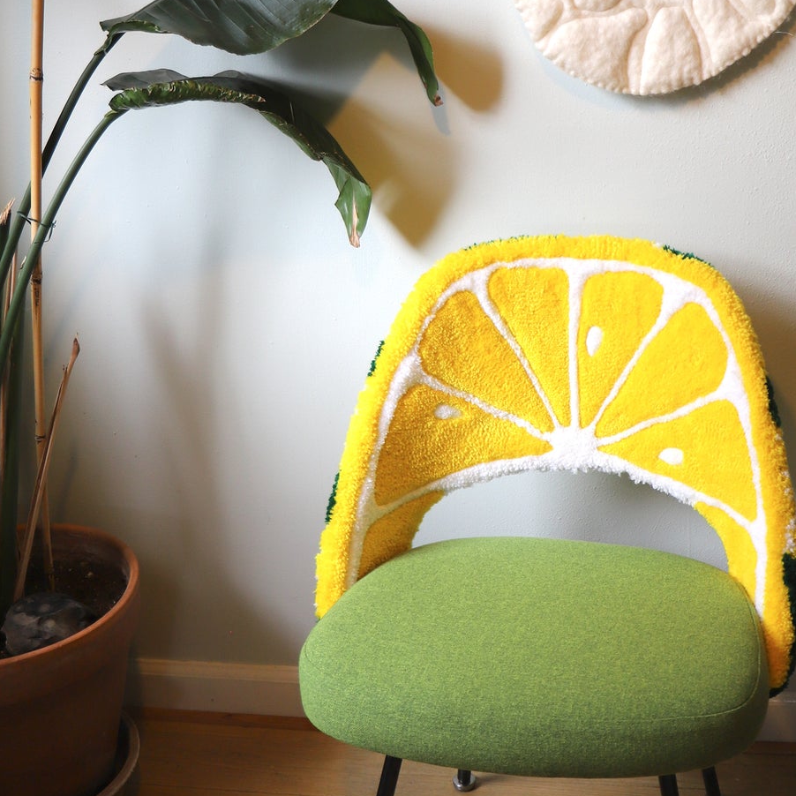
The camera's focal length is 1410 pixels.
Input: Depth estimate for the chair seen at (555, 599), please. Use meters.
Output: about 1.47 m
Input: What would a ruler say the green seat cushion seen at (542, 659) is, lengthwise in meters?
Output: about 0.45 m
